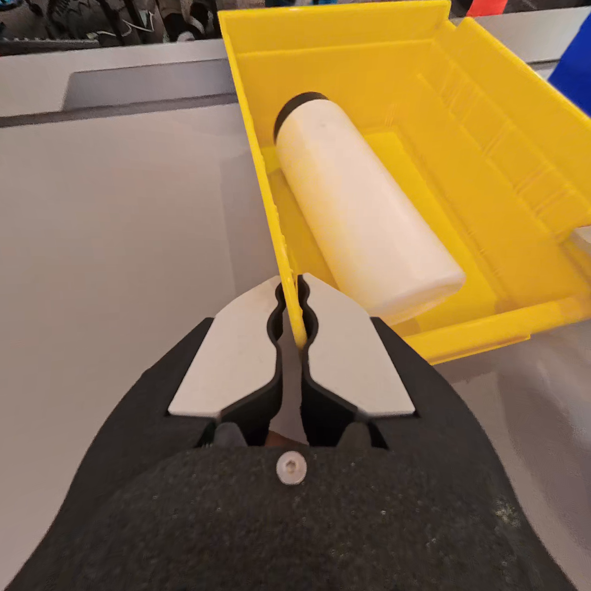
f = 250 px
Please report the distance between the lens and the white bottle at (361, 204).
About 17.0 cm.
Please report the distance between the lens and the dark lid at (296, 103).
About 21.3 cm.
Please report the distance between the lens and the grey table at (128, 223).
About 25.0 cm.
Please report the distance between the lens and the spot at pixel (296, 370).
About 19.4 cm.
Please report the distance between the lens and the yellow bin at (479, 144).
About 21.8 cm.
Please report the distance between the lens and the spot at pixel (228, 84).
About 35.2 cm.
